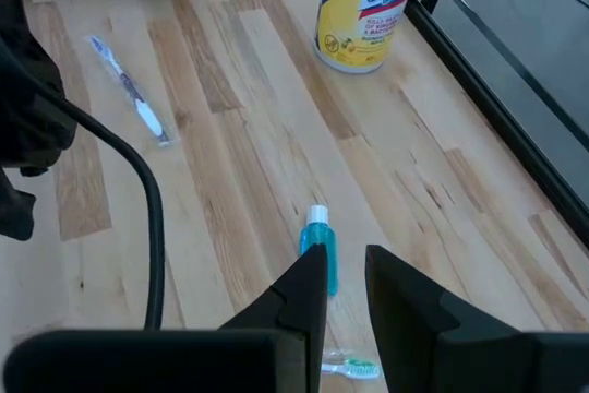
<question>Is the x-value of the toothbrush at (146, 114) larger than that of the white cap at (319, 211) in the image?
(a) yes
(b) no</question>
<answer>b</answer>
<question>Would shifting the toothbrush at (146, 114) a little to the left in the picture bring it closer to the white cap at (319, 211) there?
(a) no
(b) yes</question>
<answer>a</answer>
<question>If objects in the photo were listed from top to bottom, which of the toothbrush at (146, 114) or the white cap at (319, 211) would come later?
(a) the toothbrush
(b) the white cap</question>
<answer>b</answer>
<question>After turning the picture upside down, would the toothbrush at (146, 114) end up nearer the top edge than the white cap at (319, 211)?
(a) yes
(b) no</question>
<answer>b</answer>
